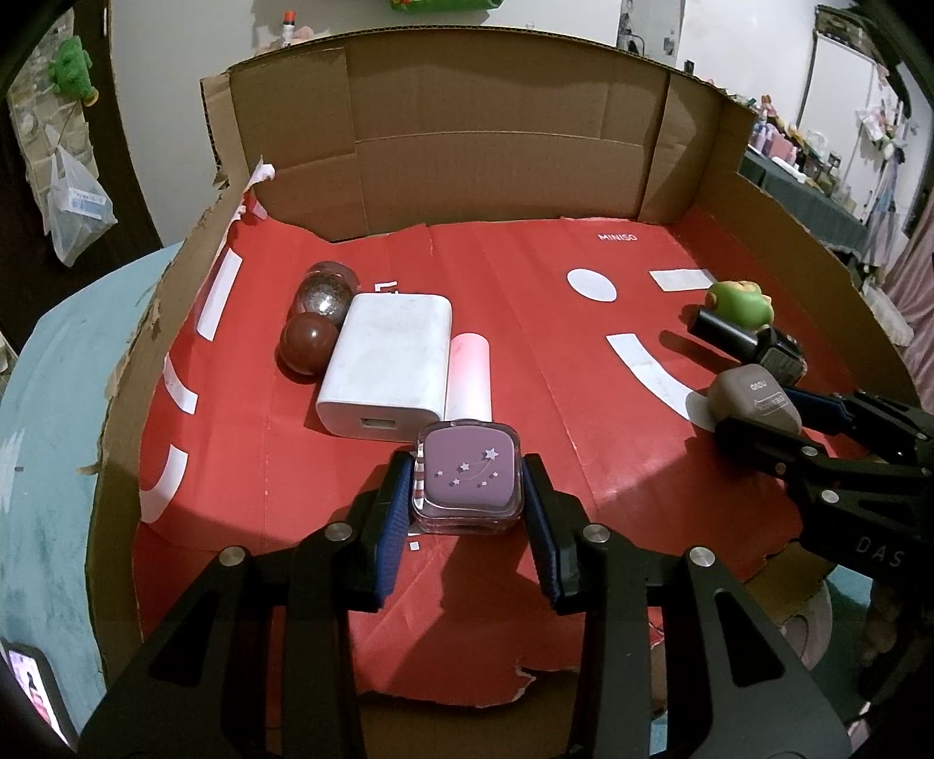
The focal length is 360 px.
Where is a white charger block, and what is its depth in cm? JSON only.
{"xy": [384, 388], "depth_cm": 12.0}
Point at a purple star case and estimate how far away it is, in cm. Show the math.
Position in the image: (468, 465)
Edge pixels: (415, 477), (520, 477)
Apparent size = 520 - 415 = 105 px
True size ≈ 3.3 cm
Distance from the camera = focal length * true size / apparent size = 360 * 3.3 / 105 = 11.3 cm
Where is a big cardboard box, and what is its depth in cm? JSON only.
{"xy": [400, 127], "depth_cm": 17.4}
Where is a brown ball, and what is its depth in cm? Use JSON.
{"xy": [309, 338], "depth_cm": 13.7}
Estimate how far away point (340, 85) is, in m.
0.144
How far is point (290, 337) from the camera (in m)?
0.136
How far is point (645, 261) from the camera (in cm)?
22.6
